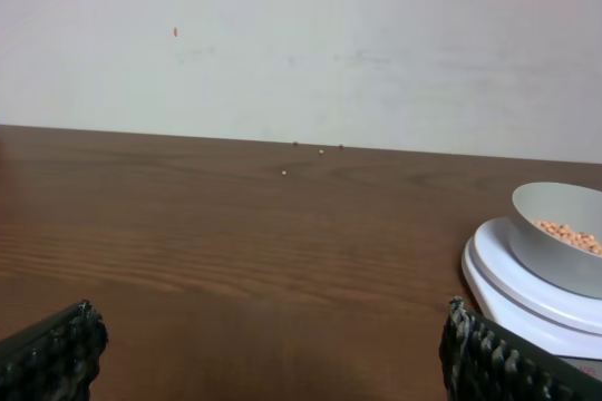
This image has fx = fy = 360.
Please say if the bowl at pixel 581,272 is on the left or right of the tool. right
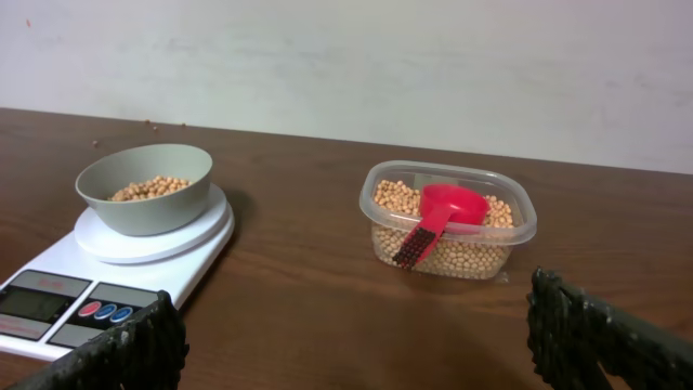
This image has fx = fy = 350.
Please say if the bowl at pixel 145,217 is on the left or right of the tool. left
